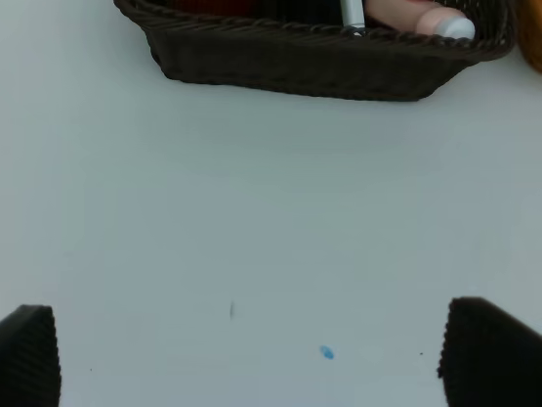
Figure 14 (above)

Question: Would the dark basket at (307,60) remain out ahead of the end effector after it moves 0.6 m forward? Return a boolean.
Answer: false

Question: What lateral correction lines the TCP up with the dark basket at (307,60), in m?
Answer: 0.053 to the right

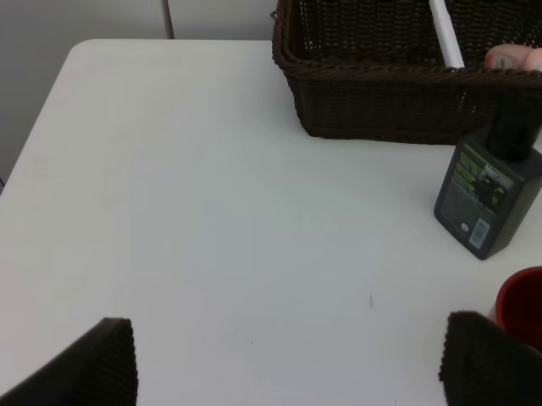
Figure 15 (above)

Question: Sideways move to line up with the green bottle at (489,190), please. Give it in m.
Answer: 0.158 to the right

